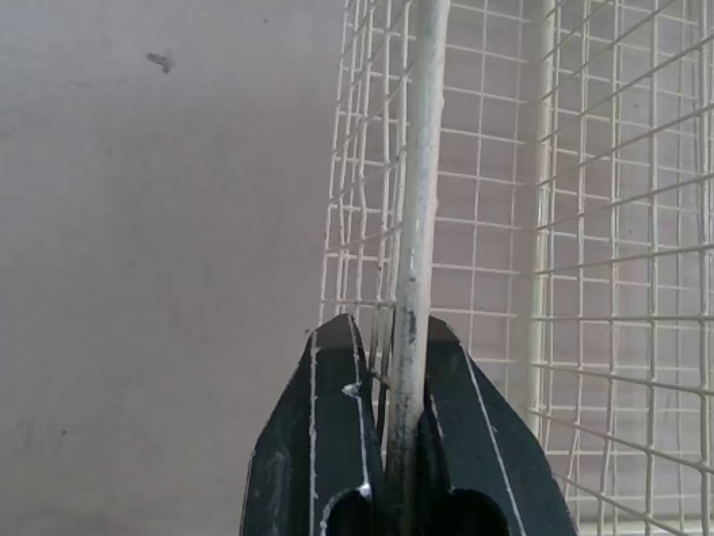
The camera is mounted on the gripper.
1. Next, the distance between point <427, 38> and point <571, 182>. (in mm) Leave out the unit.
149
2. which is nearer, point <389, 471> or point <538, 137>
point <389, 471>
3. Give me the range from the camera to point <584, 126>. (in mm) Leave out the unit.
202
